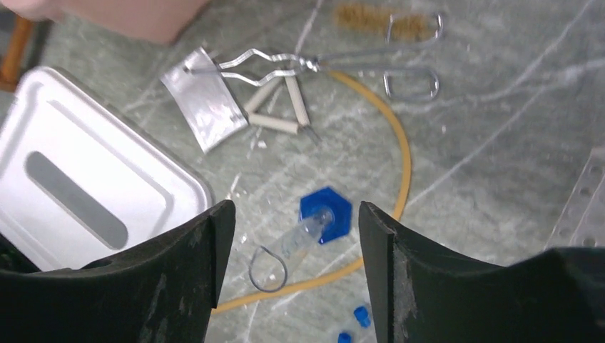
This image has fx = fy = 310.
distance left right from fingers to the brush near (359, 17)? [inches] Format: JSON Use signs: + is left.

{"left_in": -2.1}

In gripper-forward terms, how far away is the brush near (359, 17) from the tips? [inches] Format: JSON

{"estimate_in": 8.5}

